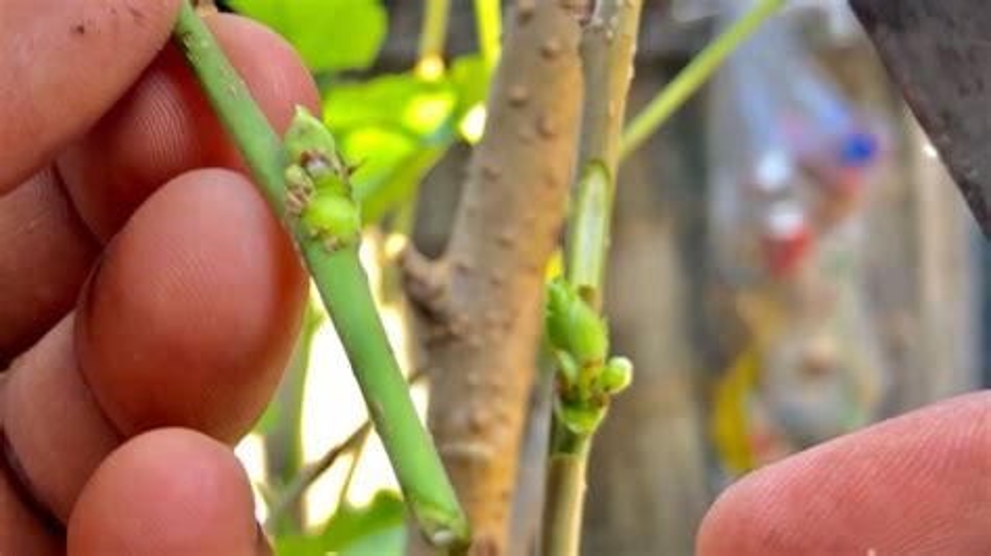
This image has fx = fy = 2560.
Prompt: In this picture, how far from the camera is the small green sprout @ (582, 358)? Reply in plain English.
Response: Somewhere near 31.3 cm.

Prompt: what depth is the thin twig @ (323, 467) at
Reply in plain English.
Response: It's about 38.3 cm away.

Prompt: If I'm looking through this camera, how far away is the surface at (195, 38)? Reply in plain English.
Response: 32.0 cm from the camera.

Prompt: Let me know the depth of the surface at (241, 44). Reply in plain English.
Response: Maybe 33.0 cm.

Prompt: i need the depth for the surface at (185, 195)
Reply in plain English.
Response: 32.1 cm, roughly.

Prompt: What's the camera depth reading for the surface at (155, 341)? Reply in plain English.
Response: It's roughly 32.2 cm from the lens.

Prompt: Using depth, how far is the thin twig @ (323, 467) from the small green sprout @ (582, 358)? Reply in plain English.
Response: Just about 8.1 cm.

